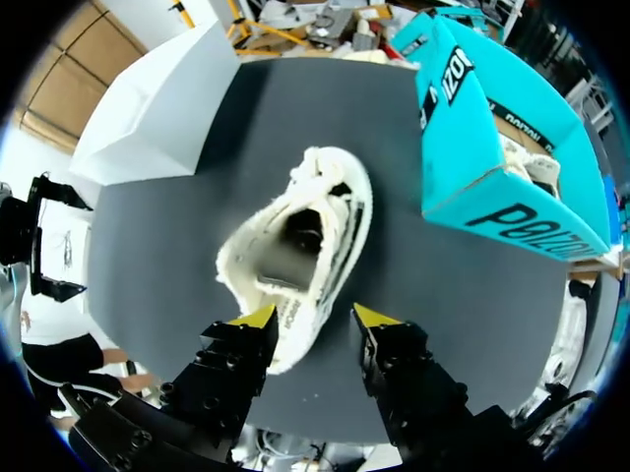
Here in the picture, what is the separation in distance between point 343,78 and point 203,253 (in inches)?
14.48

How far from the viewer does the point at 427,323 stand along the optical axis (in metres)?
0.22

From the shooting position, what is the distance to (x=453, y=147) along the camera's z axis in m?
0.16

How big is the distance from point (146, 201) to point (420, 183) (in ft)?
1.52

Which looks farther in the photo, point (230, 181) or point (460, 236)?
point (230, 181)

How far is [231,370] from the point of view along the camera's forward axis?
0.06 meters

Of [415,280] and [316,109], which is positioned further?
[316,109]

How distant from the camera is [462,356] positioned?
0.20 metres

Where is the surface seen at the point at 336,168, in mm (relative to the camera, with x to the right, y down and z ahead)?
(19, -60, 189)

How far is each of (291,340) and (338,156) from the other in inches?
7.71

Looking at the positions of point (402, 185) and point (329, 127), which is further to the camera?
point (329, 127)

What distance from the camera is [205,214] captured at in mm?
274

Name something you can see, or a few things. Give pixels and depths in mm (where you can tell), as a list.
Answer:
- shoe (294, 256)
- white box (158, 109): 178 mm
- shoebox (472, 147): 123 mm

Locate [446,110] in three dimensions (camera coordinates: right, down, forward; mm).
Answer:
(143, -134, 166)

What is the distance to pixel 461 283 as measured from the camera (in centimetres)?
22.3

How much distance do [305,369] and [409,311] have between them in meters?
0.15

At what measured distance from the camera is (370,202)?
0.22m

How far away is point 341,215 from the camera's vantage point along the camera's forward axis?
181mm
